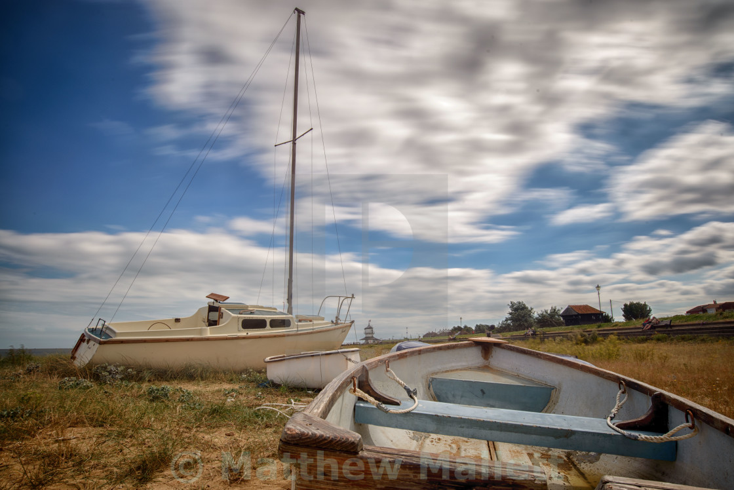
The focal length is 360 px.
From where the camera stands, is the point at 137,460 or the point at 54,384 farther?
the point at 54,384

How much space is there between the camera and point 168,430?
14.6 feet

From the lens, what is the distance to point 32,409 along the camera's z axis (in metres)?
4.43

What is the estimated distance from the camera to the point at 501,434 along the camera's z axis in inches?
113

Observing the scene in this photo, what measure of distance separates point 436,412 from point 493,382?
2.26 metres

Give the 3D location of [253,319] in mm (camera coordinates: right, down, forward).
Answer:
(-3590, 2348, 11359)

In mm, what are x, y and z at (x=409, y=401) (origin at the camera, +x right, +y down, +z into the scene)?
(368, 1361, 3133)

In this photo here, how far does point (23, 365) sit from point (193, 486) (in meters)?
10.8

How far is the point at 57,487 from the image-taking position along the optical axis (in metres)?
3.08

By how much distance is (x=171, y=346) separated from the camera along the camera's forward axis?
382 inches

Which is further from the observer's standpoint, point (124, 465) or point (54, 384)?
point (54, 384)

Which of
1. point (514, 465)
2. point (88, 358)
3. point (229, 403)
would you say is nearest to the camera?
point (514, 465)

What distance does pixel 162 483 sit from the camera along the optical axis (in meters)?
3.33

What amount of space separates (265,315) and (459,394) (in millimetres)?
8195

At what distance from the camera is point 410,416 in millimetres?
2912

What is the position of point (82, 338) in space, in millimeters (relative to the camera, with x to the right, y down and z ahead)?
(-7902, 2597, 10008)

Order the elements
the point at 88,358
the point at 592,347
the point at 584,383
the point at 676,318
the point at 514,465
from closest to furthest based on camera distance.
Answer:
the point at 514,465 → the point at 584,383 → the point at 88,358 → the point at 592,347 → the point at 676,318

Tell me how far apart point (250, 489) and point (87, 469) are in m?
1.54

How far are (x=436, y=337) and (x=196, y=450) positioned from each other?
35.6 m

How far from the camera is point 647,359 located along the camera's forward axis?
1204 centimetres

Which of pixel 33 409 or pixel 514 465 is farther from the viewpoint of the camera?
pixel 33 409

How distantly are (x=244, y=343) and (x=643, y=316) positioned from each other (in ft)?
184

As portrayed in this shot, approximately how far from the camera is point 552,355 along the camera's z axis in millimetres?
5164
